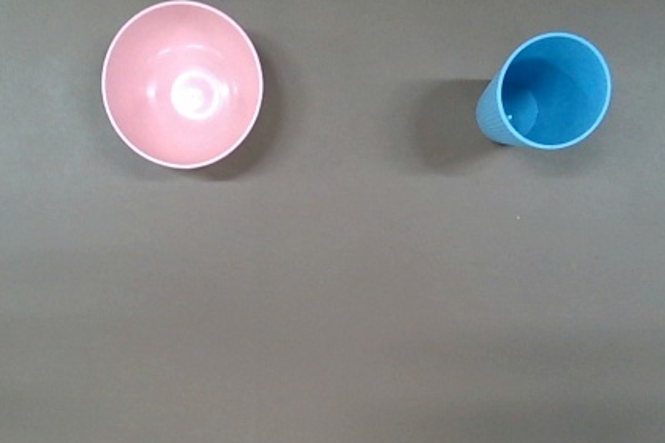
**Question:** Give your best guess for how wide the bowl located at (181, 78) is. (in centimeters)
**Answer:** 13.5 cm

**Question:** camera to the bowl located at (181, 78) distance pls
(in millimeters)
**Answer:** 538 mm

